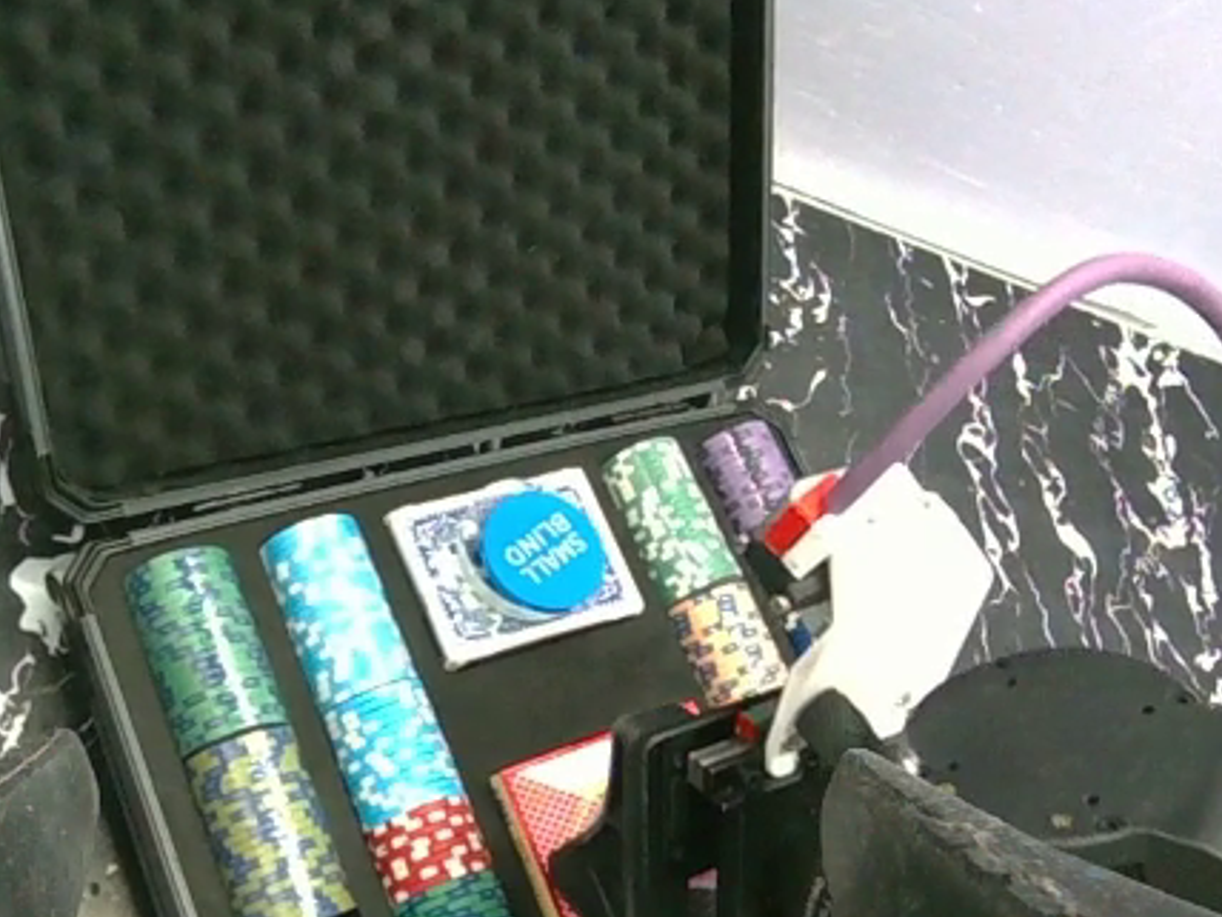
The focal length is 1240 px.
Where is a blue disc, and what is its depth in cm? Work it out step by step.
Location: (546, 561)
Endpoints: (479, 530), (604, 572)
Apparent size = √((604 − 479)² + (572 − 530)²) = 132 px
True size ≈ 5.1 cm
Distance = focal length × true size ÷ apparent size = 1240 × 5.1 ÷ 132 = 47.9 cm
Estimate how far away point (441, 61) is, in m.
0.469
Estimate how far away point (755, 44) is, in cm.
52.2
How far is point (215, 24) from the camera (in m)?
0.422
